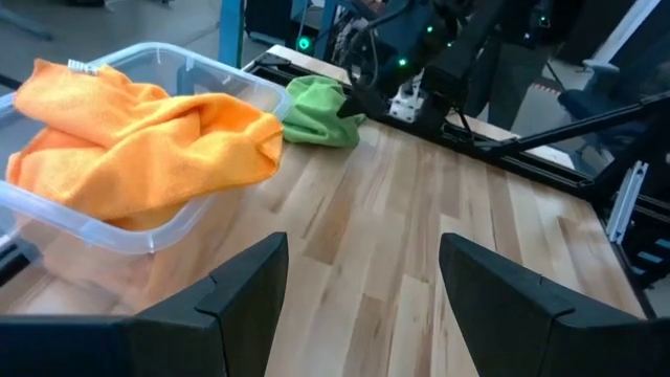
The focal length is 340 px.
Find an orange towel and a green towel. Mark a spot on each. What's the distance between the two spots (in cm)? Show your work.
Orange towel: at (136, 150), depth ≈ 23.9 cm
Green towel: at (315, 126), depth ≈ 55.1 cm
Offset across the image ≈ 13.2 cm
Depth offset = 55.1 - 23.9 = 31.2 cm
Total distance = √(offset across the image² + depth offset²) = √(13.2² + 31.2²) = 33.9 cm
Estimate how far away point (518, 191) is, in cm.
64.2
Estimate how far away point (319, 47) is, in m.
1.67
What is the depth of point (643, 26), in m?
2.68
